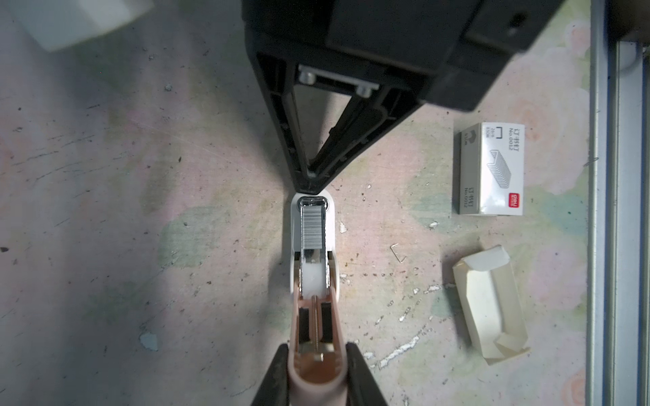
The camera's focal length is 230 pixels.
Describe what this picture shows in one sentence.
A black gripper reaches down to an open pink-and-white stapler on a worn, pastel-patterned surface, with a small white box bearing a red label and an empty pale tray lying to the right.
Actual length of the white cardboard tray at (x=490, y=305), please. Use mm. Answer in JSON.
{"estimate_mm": 66}
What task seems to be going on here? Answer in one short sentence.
A stapler appears to be getting loaded with staples.
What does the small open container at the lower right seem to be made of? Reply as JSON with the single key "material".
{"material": "cardboard"}
